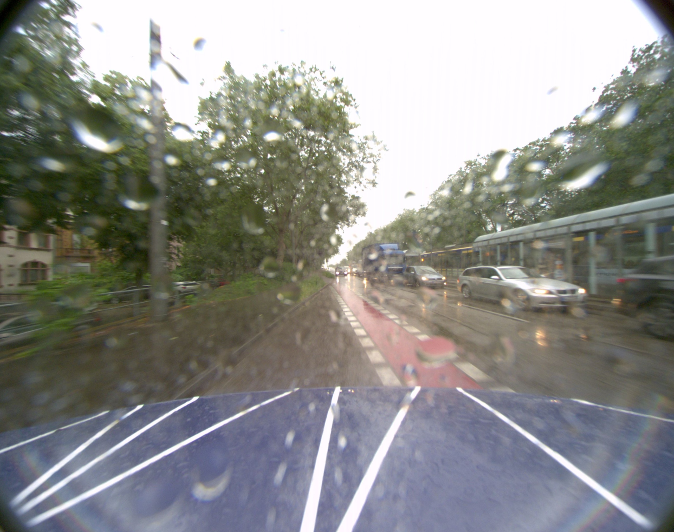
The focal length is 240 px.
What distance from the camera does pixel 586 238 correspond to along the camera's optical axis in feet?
31.2

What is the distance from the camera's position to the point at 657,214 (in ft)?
20.8

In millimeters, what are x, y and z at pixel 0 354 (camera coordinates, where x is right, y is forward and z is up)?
(-7877, 5522, -2011)

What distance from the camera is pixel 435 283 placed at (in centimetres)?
1443

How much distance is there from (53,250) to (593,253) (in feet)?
137

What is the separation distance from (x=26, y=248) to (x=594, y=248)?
133 ft

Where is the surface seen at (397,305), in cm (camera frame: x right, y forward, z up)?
(244, 971, -149)

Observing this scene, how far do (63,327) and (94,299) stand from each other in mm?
814

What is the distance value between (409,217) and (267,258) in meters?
46.2

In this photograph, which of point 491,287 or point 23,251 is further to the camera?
point 23,251

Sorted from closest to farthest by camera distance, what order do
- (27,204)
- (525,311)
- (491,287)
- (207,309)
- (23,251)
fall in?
(525,311) → (491,287) → (207,309) → (27,204) → (23,251)

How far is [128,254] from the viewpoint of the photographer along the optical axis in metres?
16.8

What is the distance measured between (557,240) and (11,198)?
2274 cm

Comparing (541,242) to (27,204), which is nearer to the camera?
(541,242)

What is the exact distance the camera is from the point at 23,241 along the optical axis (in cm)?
2254

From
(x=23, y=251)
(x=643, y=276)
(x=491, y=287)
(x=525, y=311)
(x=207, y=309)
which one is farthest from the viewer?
(x=23, y=251)

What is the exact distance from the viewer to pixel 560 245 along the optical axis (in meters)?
8.90

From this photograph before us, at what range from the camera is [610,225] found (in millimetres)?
7343

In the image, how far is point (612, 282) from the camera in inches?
380

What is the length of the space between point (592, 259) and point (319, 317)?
9.73 metres

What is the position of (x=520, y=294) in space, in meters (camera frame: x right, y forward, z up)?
(5.71, 7.43, -0.83)

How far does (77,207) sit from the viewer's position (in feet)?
49.8

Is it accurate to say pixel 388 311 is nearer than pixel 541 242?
Yes
